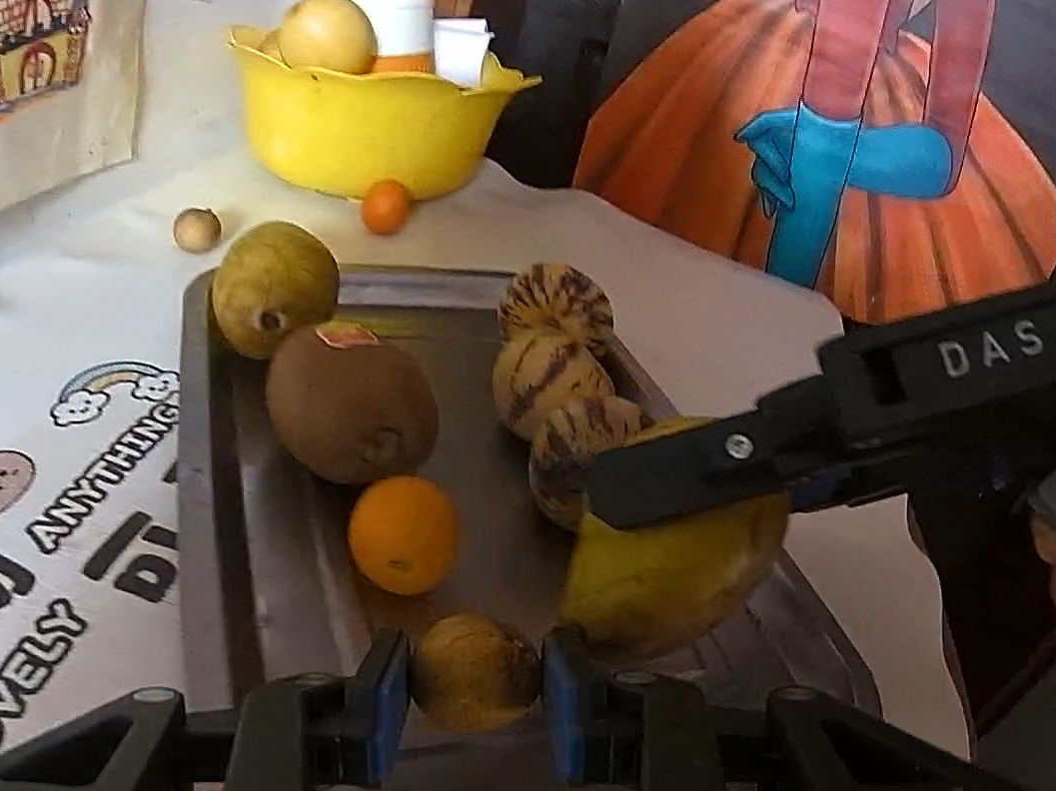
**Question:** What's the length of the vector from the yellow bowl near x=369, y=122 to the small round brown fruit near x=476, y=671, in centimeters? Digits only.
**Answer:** 36.6

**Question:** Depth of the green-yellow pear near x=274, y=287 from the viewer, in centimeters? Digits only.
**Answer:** 27.2

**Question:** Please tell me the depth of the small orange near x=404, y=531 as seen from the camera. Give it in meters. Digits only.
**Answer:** 0.206

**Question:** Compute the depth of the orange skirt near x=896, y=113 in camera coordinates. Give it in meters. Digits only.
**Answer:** 0.640

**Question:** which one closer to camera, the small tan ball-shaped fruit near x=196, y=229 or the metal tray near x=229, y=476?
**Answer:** metal tray

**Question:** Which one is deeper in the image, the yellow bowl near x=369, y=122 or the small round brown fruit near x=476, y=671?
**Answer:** yellow bowl

